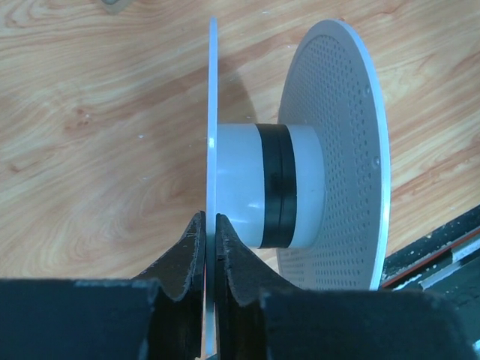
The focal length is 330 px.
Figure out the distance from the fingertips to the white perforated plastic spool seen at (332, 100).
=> 91 millimeters
